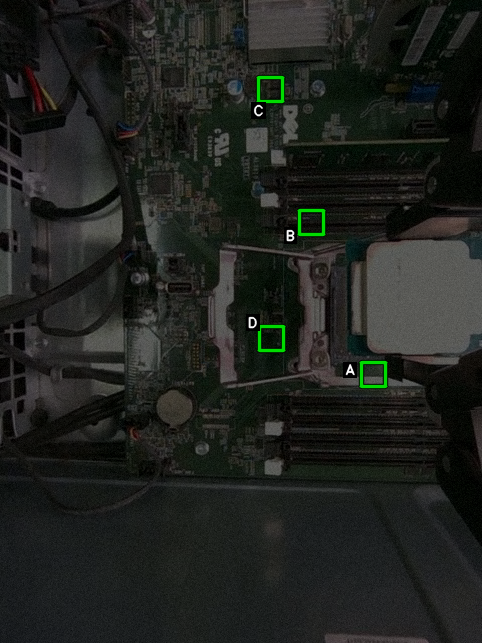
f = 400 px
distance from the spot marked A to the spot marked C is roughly 16.2 cm
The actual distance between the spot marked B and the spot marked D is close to 6.5 cm.
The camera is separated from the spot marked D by 21.7 cm.
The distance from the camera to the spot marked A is 21.1 cm.
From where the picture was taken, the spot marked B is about 21.0 cm away.
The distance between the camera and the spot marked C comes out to 21.2 cm.
